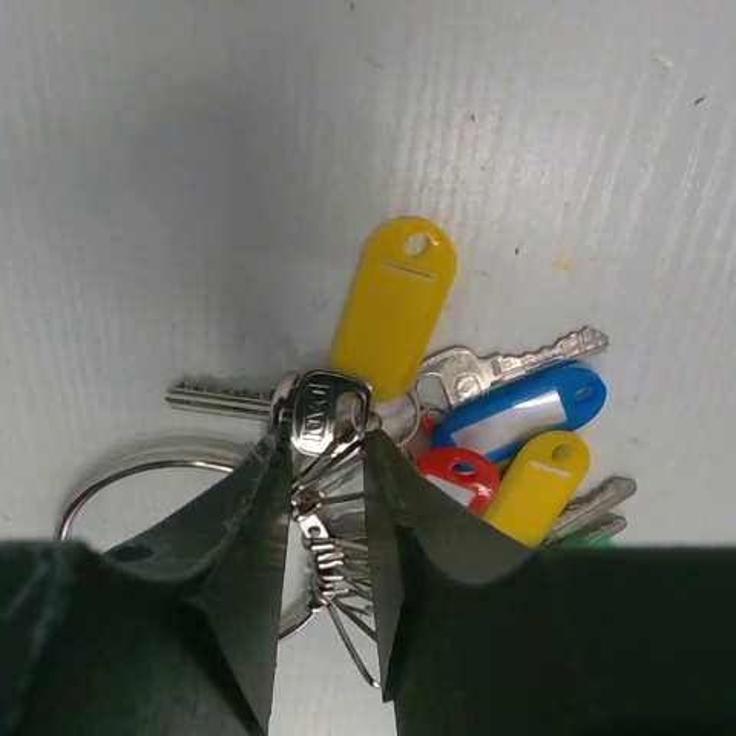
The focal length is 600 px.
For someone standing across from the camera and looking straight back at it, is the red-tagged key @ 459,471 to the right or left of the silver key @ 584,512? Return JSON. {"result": "right"}
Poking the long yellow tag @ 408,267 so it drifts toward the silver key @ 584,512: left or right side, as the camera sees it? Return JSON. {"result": "left"}
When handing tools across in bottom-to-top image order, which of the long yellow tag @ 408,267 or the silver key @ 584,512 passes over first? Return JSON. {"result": "the silver key"}
